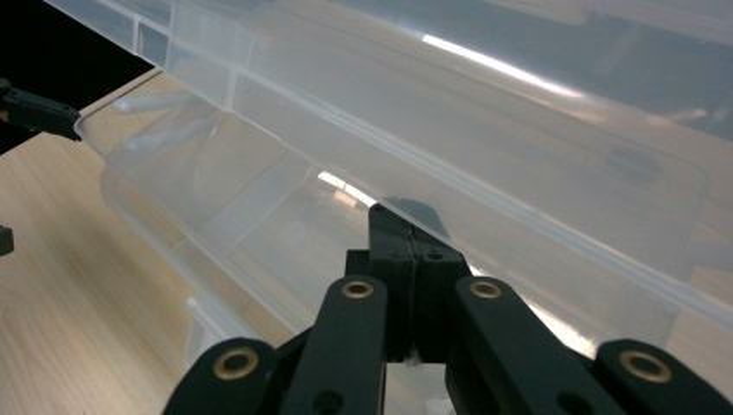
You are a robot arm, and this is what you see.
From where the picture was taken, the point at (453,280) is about 8 cm away.
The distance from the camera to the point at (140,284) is 31 cm.
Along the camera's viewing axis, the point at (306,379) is 5 cm out.
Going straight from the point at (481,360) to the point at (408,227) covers 5 cm.
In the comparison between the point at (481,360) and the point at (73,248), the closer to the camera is the point at (481,360).
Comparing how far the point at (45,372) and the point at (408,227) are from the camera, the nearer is the point at (408,227).
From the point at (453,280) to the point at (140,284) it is 31 cm.
